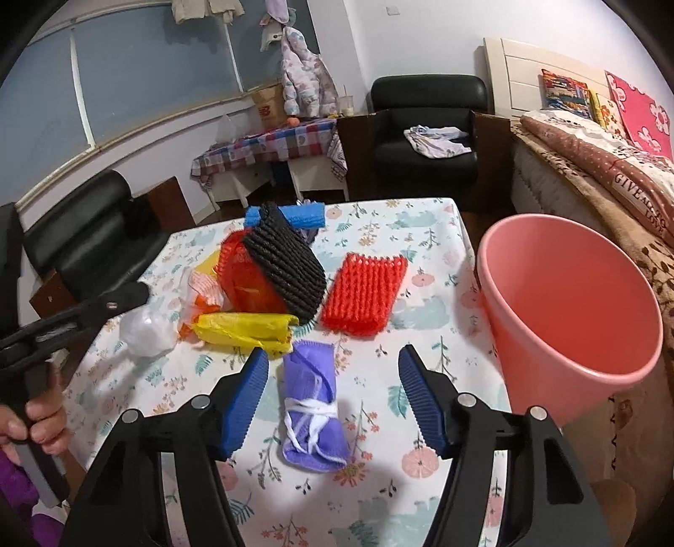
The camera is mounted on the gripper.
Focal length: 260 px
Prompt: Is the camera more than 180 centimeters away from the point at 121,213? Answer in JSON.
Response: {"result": false}

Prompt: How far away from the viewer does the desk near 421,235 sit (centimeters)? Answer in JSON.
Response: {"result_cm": 30.1}

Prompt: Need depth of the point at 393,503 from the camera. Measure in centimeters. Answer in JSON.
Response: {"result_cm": 10.7}

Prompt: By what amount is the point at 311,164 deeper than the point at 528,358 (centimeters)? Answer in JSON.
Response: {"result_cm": 135.3}

